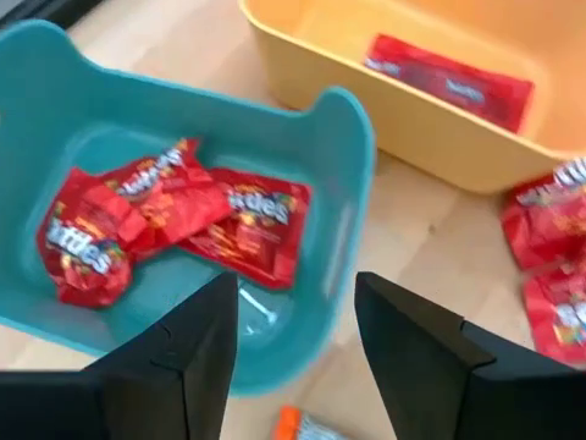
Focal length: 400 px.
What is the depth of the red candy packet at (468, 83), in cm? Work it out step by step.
Physical size ≈ 10.8 cm
Edge pixels: (374, 43), (524, 108)
Apparent size = √((524 - 374)² + (108 - 43)²) = 163 px
Distance from the camera = focal length · physical size / apparent size = 400 · 10.8 / 163 = 26.5 cm
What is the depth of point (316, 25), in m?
0.29
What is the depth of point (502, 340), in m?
0.07
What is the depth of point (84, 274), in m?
0.22
